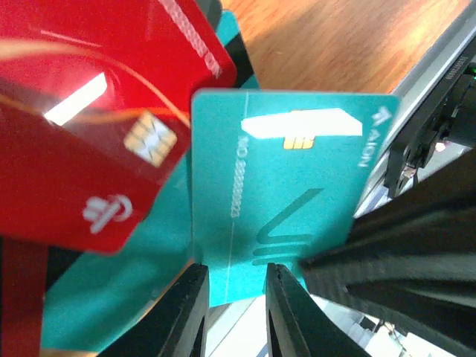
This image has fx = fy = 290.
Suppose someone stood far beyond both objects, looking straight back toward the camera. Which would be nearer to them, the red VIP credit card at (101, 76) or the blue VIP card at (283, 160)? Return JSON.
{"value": "the blue VIP card"}

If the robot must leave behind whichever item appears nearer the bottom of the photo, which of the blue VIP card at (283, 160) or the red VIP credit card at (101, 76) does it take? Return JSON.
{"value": "the red VIP credit card"}

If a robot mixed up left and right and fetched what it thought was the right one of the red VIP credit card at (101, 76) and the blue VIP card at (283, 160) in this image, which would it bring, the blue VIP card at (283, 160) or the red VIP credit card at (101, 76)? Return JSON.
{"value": "the red VIP credit card"}

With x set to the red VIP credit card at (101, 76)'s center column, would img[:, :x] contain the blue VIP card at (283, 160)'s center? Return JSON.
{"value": "no"}

